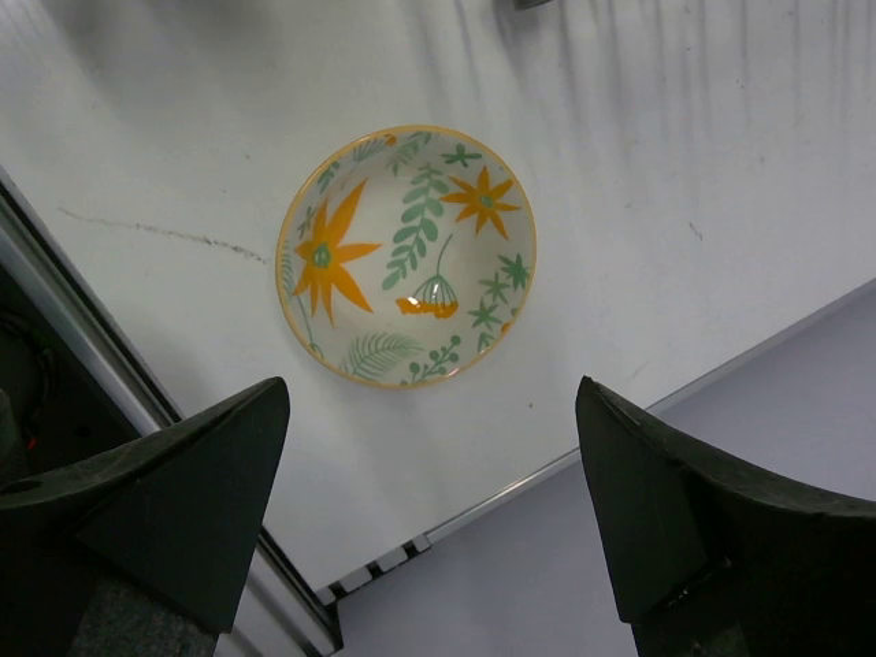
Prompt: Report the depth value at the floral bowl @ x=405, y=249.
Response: 28.4 cm

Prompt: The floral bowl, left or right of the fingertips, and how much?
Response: Left by 1.9 cm

